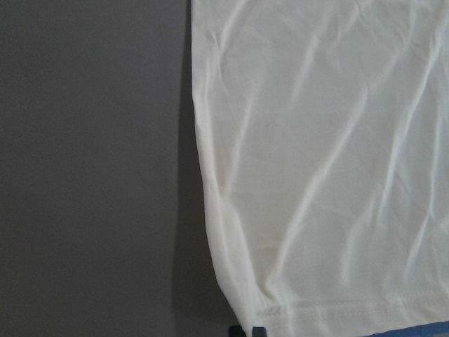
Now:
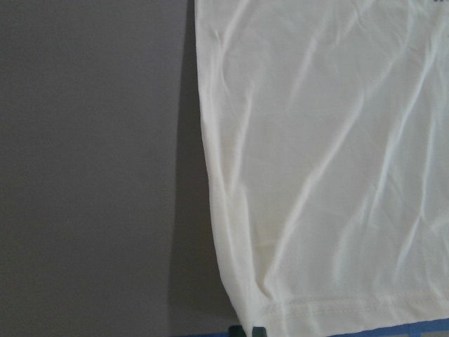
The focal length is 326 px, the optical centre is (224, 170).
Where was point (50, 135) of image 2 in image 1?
[49, 140]
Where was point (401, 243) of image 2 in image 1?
[410, 243]
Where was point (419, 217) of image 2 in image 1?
[428, 215]
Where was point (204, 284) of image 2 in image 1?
[209, 289]
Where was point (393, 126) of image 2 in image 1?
[399, 122]
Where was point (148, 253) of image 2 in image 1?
[150, 258]
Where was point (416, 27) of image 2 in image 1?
[419, 21]
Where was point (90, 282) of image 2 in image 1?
[92, 290]
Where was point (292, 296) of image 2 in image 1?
[299, 299]
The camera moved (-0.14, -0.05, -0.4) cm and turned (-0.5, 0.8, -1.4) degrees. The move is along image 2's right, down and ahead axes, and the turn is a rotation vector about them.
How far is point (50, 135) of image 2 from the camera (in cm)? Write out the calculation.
Match in image 1: (49, 140)
Lens distortion: small
Corrected for the turn = (49, 140) rotated by (0.5, -0.8, 1.4) degrees = (44, 133)
Disparity in x = 44 - 50 = -6 px, too small to triangulate
Depth ≈ 16.8 cm
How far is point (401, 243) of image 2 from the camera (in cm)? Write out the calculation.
Match in image 1: (410, 243)
Lens distortion: small
Corrected for the turn = (410, 243) rotated by (0.5, -0.8, 1.4) degrees = (402, 244)
Disparity in x = 402 - 401 = 1 px, too small to triangulate
Depth ≈ 22.6 cm
